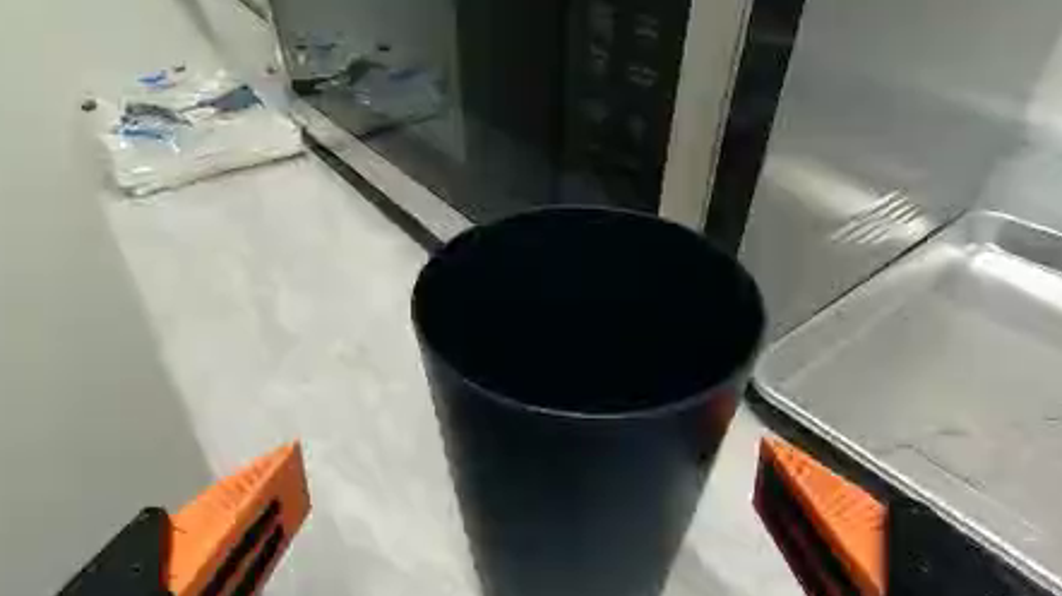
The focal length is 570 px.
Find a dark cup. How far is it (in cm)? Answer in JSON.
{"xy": [587, 332], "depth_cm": 20.3}
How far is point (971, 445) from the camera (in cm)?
32.4
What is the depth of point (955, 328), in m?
0.40
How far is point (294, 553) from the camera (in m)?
0.28
